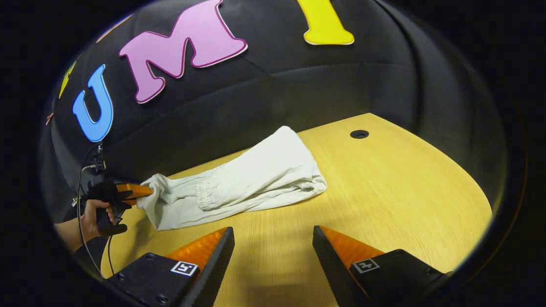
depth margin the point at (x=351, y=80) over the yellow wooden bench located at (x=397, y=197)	233 mm
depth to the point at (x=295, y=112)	461 mm
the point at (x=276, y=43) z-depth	328 mm
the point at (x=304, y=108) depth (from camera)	456 mm
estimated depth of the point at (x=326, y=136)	439 mm
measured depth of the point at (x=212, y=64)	331 mm
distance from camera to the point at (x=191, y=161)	529 mm
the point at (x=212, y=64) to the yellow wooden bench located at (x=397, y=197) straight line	520 mm
